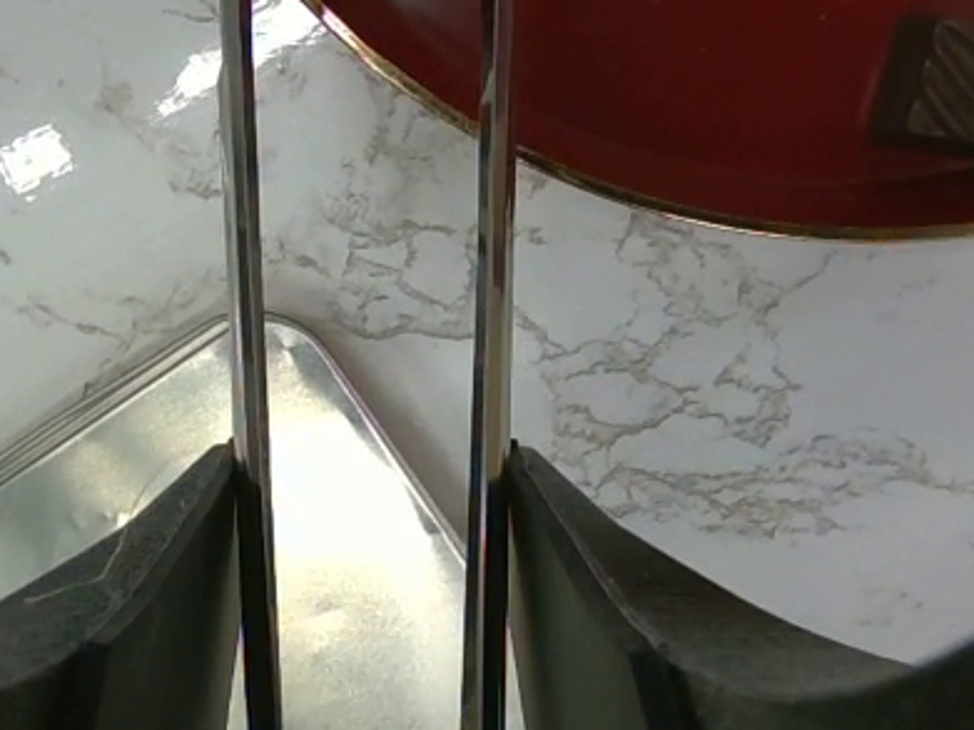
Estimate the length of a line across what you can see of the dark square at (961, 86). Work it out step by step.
Physical size ≈ 2.5 cm
Endpoints: (950, 154), (973, 21)
Size in the image = √((973 − 950)² + (154 − 21)²) = 135 px
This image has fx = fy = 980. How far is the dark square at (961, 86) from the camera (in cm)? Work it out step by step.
Depth = focal length × physical size / size in the image = 980 × 2.5 / 135 = 18.1 cm
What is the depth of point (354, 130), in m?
0.219
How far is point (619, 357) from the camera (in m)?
0.221
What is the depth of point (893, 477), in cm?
21.9
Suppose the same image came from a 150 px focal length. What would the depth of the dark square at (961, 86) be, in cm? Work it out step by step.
Depth = focal length × physical size / size in the image = 150 × 2.5 / 135 = 2.8 cm
